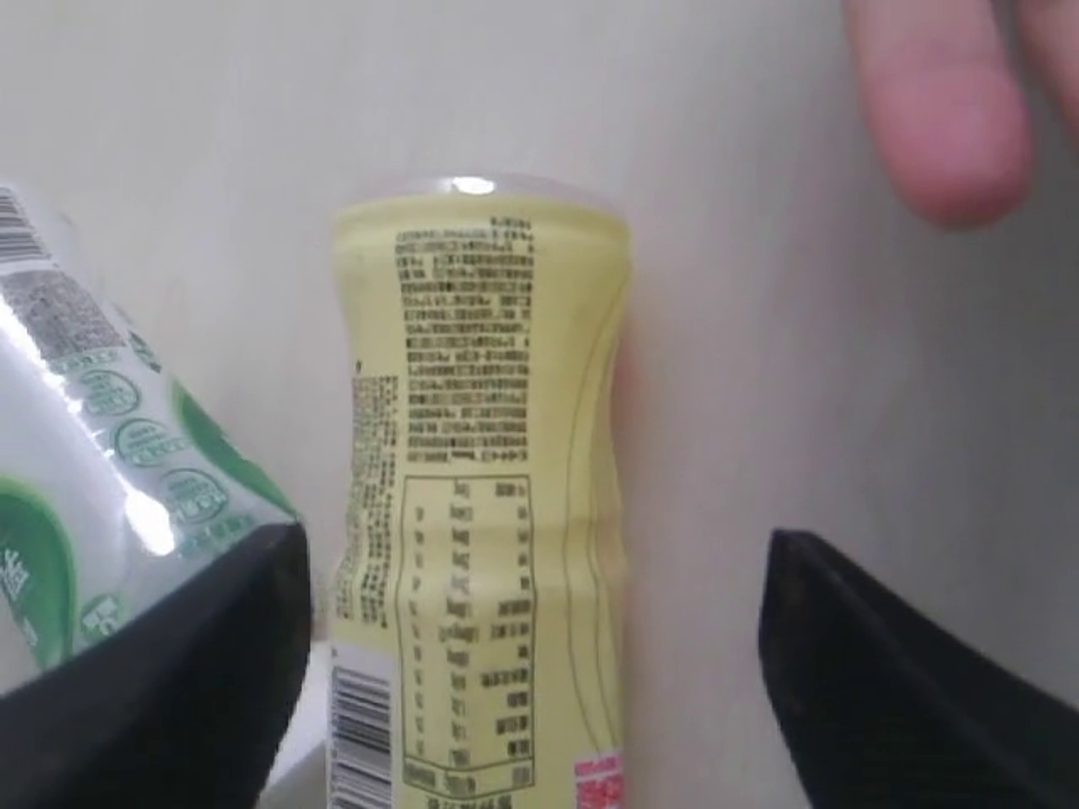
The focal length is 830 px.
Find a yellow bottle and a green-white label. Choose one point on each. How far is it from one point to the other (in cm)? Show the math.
Yellow bottle: at (491, 474), depth ≈ 15.4 cm
Green-white label: at (101, 457), depth ≈ 18.3 cm
Offset across the image ≈ 8.7 cm
Depth offset = 18.3 − 15.4 = 2.9 cm
Straight-line distance = √(offset across the image² + depth offset²) = √(8.7² + 2.9²) = 9.2 cm
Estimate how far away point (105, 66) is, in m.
0.273
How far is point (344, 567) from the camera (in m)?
0.163
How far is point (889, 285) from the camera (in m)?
0.187
